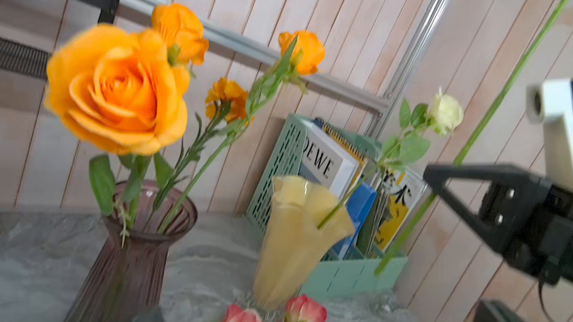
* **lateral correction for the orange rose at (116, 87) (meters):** 0.119 left
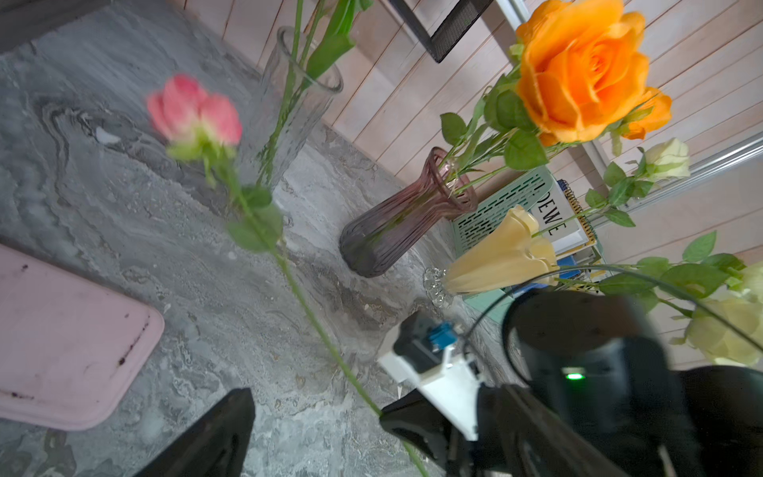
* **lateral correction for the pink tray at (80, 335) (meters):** 0.226 left
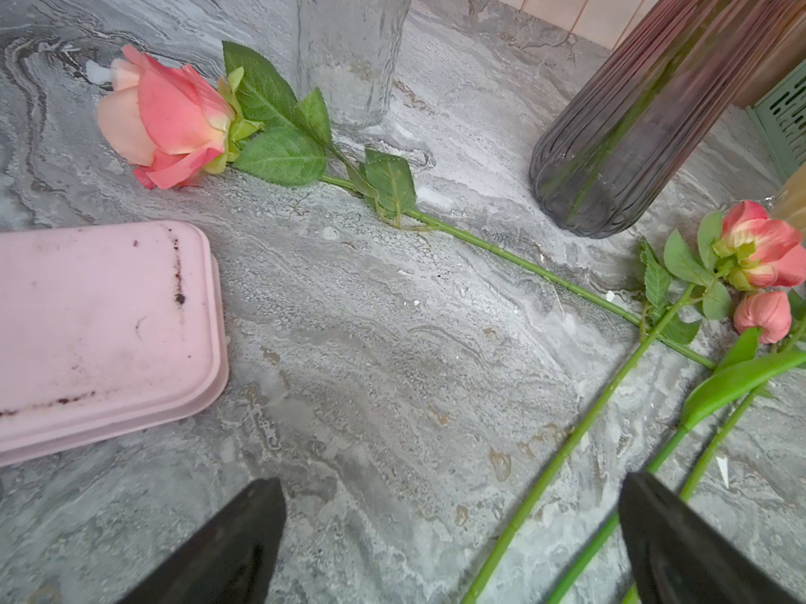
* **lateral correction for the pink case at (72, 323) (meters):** 0.158 left
